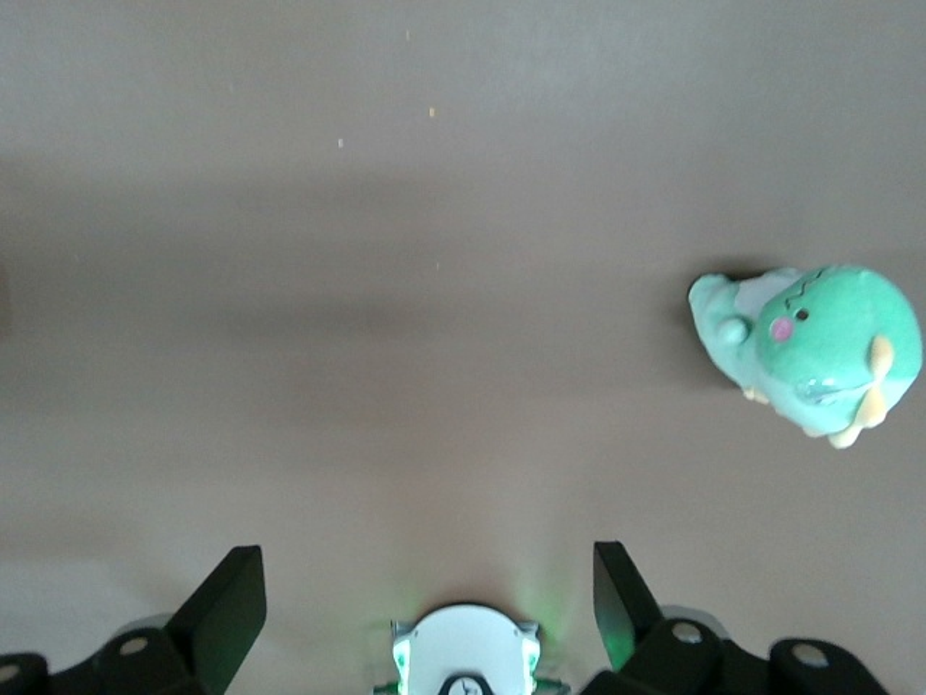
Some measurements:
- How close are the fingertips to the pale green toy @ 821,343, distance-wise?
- about 340 mm
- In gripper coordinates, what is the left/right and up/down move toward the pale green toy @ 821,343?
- right 256 mm / up 38 mm
